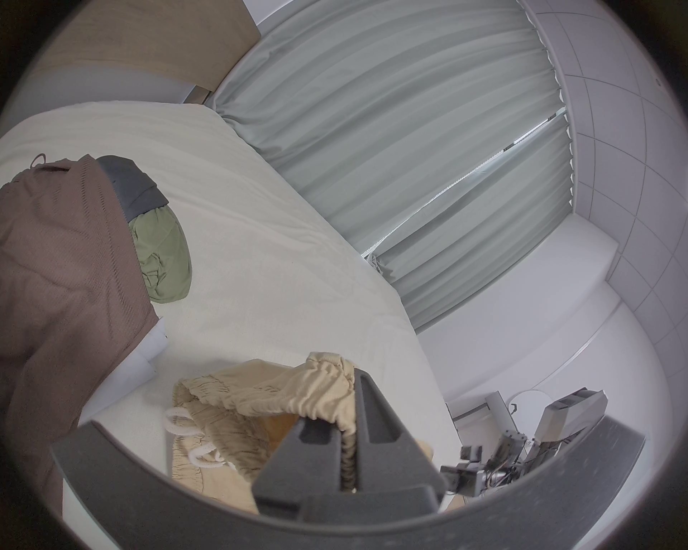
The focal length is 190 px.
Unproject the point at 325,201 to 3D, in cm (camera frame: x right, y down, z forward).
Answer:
(-11.4, -47.1, 113.4)

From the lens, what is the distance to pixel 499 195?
114.4 cm

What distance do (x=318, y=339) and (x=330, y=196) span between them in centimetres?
96.0

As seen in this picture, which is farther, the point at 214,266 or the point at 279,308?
the point at 279,308

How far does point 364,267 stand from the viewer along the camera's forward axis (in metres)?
1.227

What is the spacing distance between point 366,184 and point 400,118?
1.484 feet

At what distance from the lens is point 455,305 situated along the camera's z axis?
6.349ft

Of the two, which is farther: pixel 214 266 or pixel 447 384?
pixel 447 384

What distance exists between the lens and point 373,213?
48.01 inches

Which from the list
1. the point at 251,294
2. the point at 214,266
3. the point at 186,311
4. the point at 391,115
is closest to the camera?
the point at 186,311

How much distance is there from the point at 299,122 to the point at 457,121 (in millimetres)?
968

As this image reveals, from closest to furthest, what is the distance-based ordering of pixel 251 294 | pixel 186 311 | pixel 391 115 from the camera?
pixel 186 311
pixel 251 294
pixel 391 115

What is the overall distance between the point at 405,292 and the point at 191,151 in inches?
71.27

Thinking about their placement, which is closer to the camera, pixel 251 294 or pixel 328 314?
pixel 251 294

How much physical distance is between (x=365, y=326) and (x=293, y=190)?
83.3 centimetres

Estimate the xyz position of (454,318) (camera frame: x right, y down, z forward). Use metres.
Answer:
(1.286, 0.504, 1.942)

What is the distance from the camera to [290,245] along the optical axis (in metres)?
0.561

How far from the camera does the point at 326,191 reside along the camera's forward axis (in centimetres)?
109.4

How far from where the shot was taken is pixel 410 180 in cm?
108.9

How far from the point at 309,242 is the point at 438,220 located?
106.6cm

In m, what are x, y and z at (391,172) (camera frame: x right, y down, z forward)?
(0.296, -0.641, 1.047)

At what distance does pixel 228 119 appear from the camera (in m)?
0.700

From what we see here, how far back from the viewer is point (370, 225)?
1.274 meters
